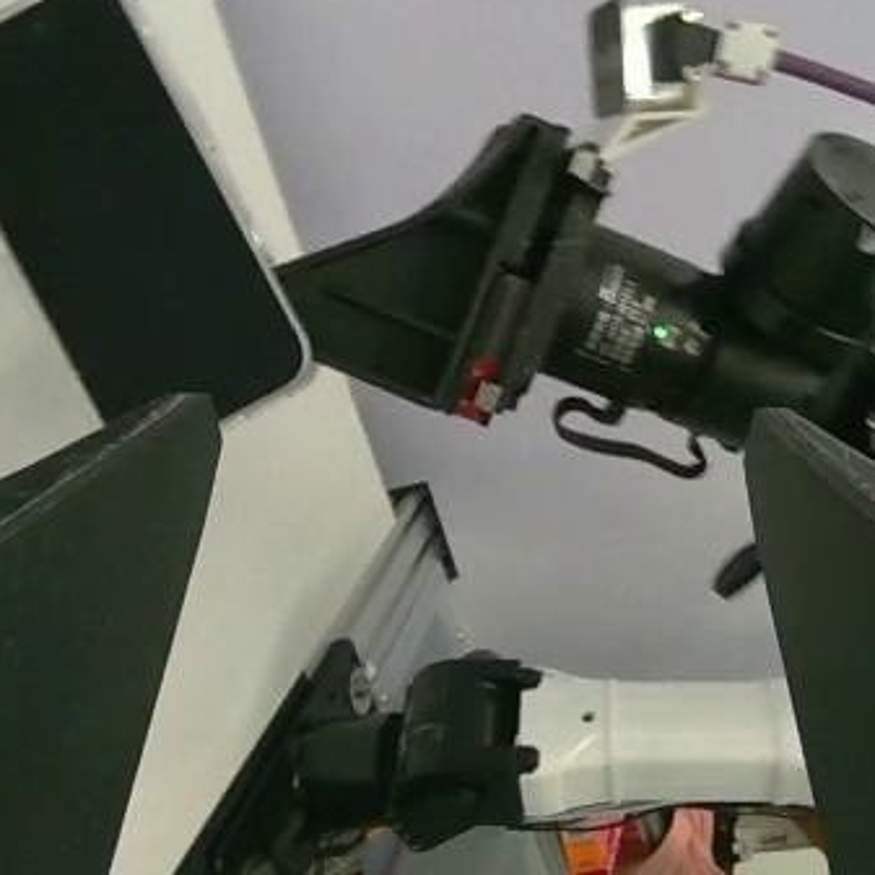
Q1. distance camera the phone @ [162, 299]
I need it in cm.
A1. It's roughly 31.6 cm from the lens.

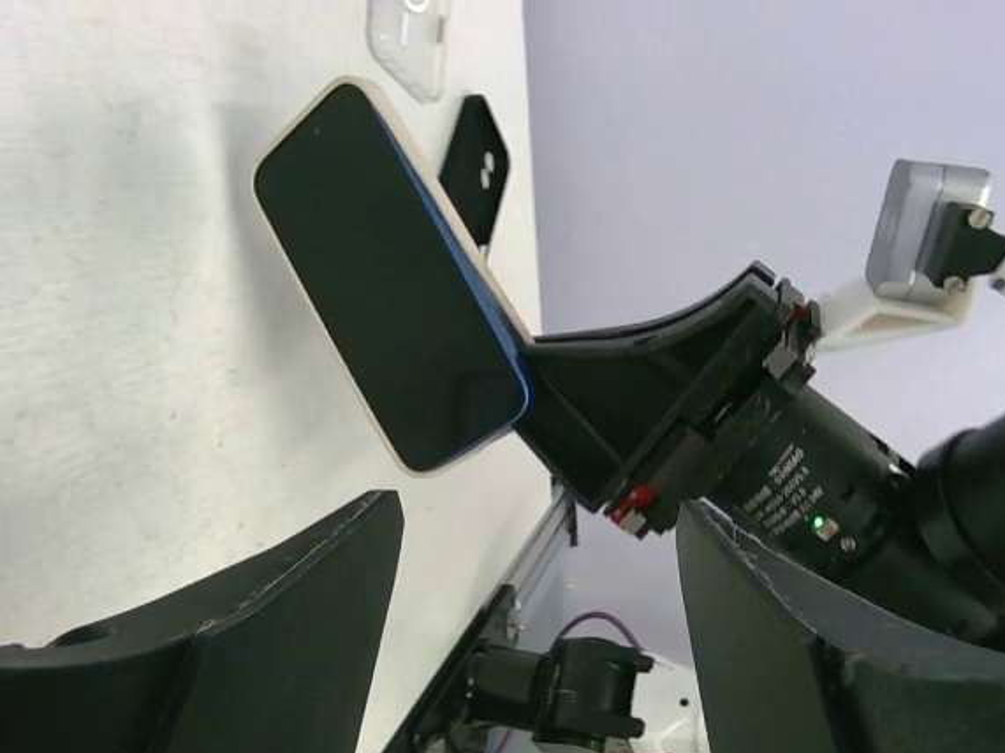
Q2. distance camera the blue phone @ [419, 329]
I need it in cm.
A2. It's roughly 26.0 cm from the lens.

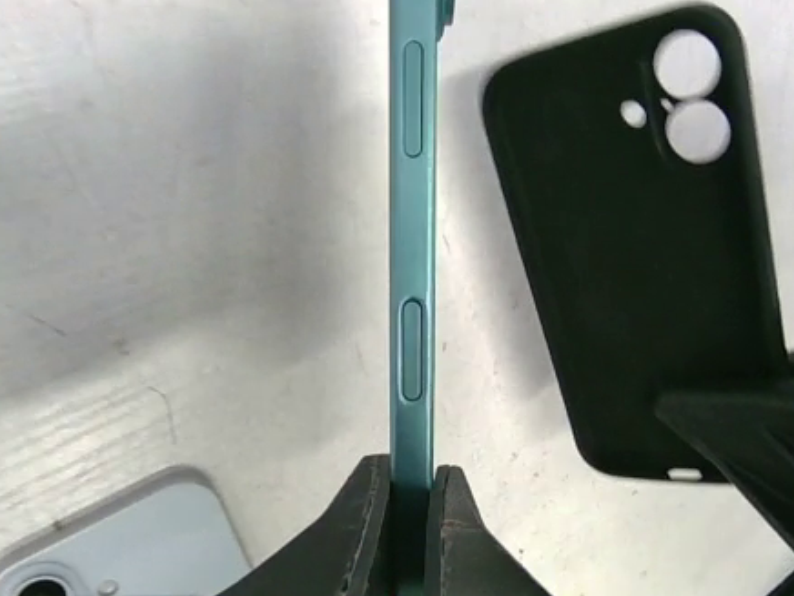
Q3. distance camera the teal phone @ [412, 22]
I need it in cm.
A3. It's roughly 11.2 cm from the lens.

